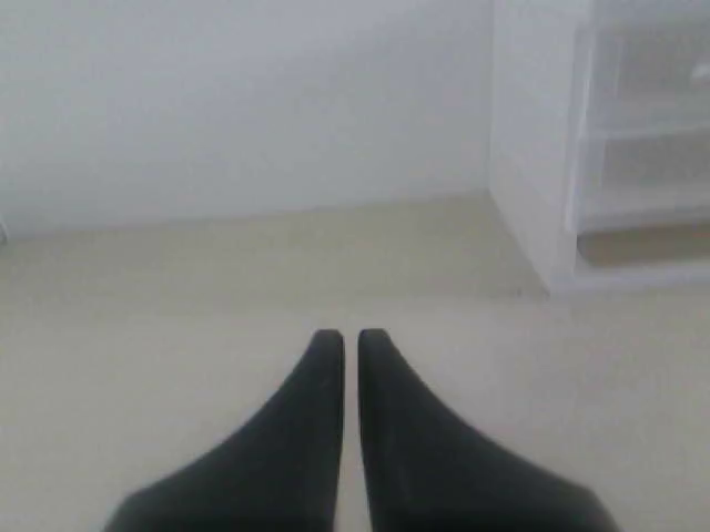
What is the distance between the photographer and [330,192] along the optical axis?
0.620 metres

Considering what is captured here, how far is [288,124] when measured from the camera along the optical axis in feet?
1.894

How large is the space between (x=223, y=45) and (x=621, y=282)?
42.3 centimetres

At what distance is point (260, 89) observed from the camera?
569 millimetres

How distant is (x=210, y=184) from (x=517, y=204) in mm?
326

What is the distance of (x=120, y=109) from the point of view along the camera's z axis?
0.560 m

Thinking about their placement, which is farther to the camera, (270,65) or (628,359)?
(270,65)

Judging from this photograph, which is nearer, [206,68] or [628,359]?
[628,359]

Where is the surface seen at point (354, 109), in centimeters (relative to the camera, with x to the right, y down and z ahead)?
(0.2, -13.9, 57.2)

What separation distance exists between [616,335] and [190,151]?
17.53 inches

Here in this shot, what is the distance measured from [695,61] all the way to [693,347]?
0.202 m

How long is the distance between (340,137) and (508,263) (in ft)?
0.752

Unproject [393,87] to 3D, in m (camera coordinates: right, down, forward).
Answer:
(0.042, -0.162, 0.575)

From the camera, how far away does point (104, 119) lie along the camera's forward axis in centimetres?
56.4

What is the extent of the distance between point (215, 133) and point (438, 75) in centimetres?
24.3

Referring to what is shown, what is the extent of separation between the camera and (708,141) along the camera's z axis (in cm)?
43.3

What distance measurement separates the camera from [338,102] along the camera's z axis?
1.865 feet

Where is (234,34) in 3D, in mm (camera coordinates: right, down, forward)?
(-117, -204, 543)

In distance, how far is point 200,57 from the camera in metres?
0.551

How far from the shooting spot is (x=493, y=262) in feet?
1.544
